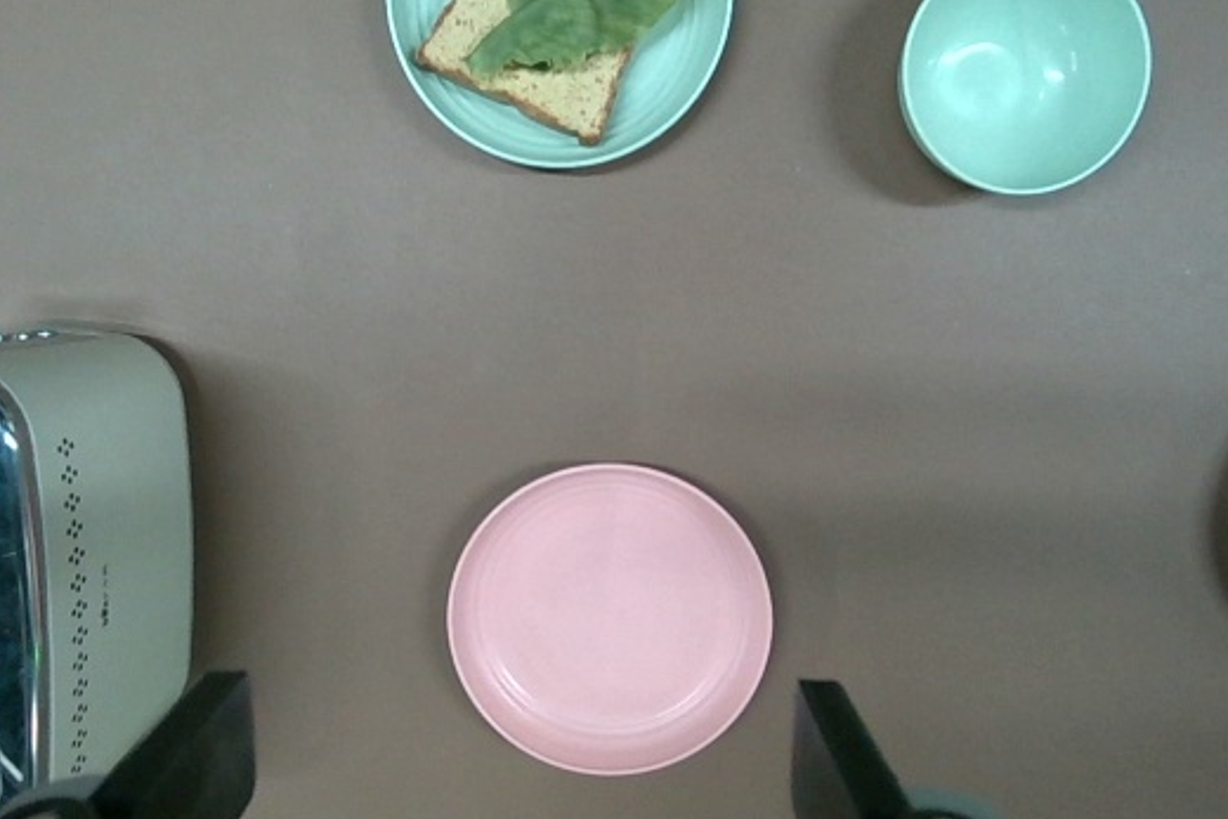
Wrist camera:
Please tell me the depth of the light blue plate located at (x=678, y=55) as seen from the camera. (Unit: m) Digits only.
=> 0.54
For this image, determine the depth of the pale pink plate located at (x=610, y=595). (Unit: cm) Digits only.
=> 58
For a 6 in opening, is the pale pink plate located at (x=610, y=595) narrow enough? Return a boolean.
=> False
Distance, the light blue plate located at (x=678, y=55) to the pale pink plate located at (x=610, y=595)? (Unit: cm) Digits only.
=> 33
